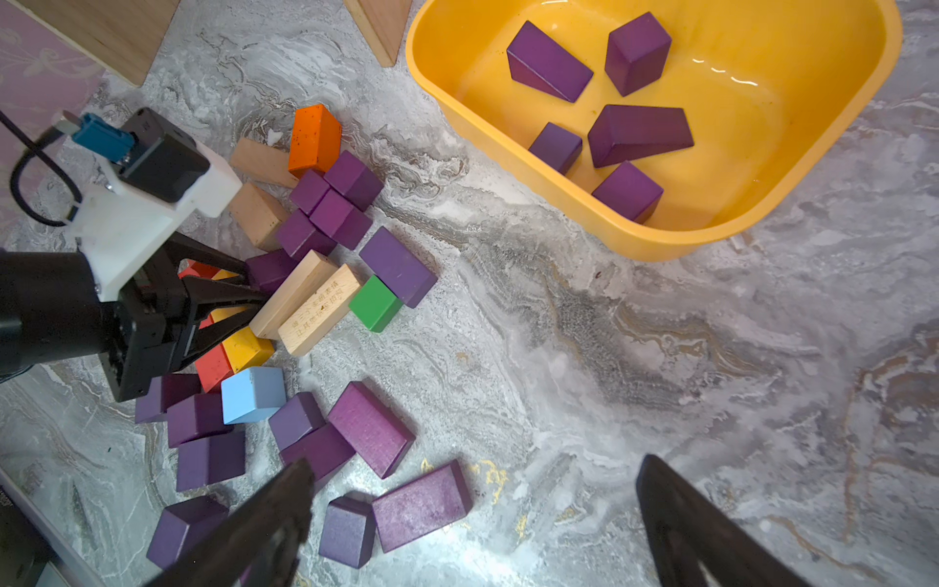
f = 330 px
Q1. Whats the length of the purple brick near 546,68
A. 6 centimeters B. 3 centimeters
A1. A. 6 centimeters

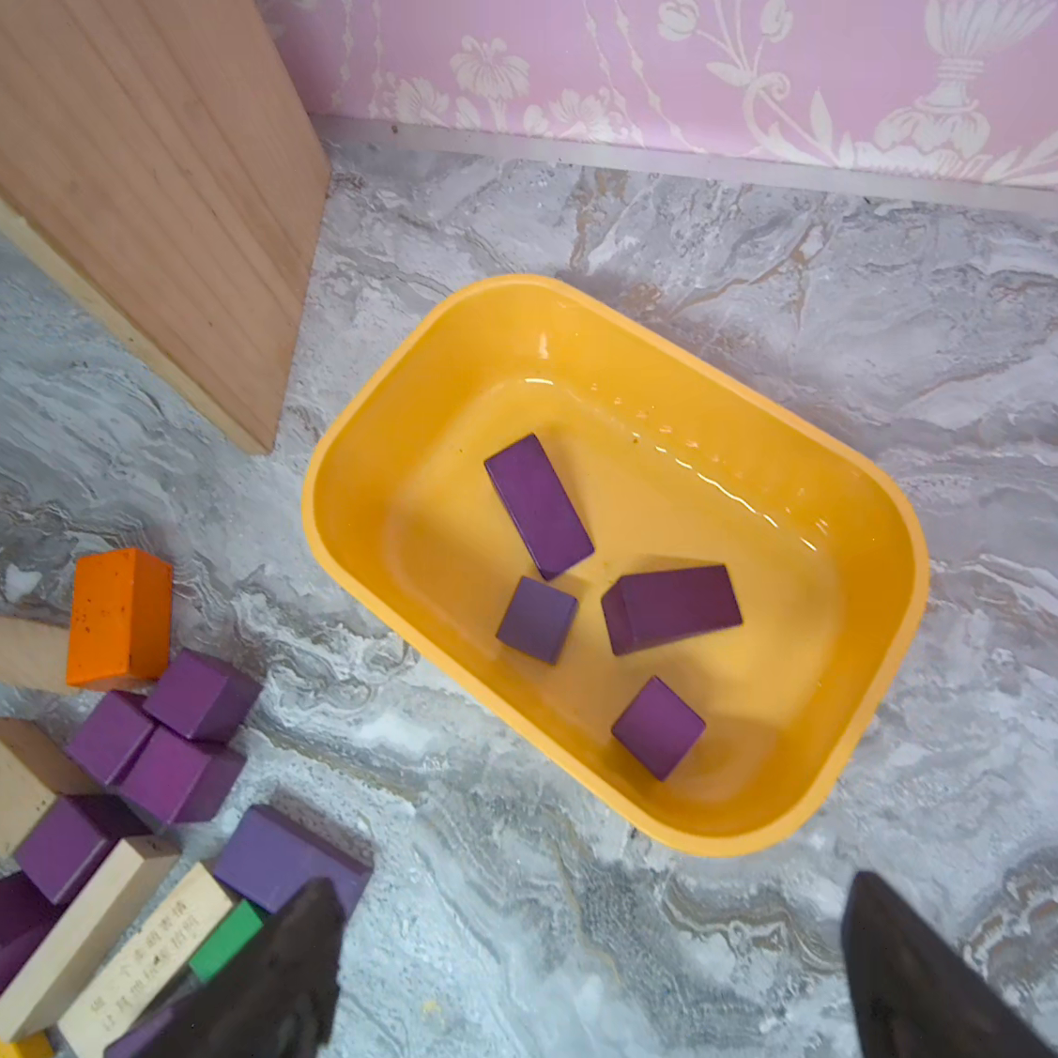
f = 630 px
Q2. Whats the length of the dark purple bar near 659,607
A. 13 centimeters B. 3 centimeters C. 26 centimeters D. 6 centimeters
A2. D. 6 centimeters

